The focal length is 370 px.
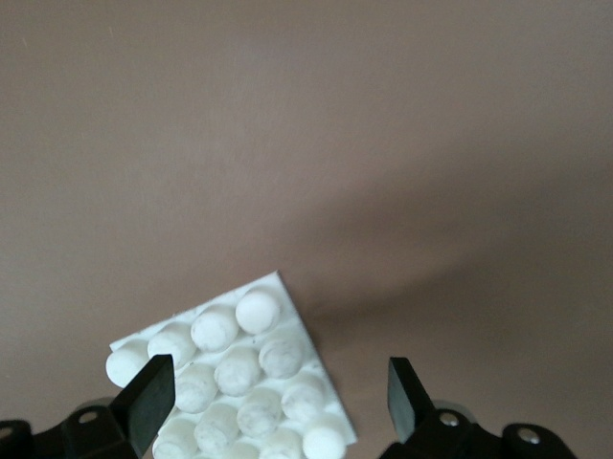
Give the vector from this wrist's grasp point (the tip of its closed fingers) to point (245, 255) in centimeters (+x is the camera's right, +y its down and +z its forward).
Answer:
(-3.0, -4.4, 7.7)

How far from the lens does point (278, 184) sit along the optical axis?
23.3 centimetres

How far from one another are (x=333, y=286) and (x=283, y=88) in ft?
0.42

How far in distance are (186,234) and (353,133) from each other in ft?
0.41

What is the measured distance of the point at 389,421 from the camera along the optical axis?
0.801ft

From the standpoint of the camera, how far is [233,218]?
9.39 inches

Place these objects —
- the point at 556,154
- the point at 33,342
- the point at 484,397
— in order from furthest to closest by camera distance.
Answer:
the point at 33,342
the point at 484,397
the point at 556,154

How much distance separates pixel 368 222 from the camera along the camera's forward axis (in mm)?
230

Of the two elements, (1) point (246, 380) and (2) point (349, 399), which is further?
(2) point (349, 399)

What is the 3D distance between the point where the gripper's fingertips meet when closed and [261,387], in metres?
0.09

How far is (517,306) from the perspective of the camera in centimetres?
22.8

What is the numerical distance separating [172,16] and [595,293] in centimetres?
30.8

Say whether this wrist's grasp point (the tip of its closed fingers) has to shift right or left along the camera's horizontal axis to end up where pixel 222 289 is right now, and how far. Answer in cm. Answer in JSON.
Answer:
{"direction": "left", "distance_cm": 4.6}

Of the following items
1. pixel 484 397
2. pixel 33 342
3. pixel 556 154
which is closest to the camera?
pixel 556 154

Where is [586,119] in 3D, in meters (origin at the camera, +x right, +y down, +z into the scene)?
(0.160, -0.064, 0.211)

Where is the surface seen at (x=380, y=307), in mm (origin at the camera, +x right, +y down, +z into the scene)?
(46, 49, 236)

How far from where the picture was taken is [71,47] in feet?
0.77

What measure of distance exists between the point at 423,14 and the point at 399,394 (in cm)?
20.3

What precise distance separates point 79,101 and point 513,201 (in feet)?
0.92

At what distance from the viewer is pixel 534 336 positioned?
0.751ft

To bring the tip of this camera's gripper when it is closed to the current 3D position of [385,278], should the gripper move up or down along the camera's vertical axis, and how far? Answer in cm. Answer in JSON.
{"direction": "up", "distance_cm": 3.0}

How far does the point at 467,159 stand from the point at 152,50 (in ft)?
0.67

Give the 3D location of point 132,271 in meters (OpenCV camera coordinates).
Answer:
(-0.120, 0.027, 0.251)

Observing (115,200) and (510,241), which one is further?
(115,200)

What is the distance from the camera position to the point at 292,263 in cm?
23.8

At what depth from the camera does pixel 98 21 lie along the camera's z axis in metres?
0.23
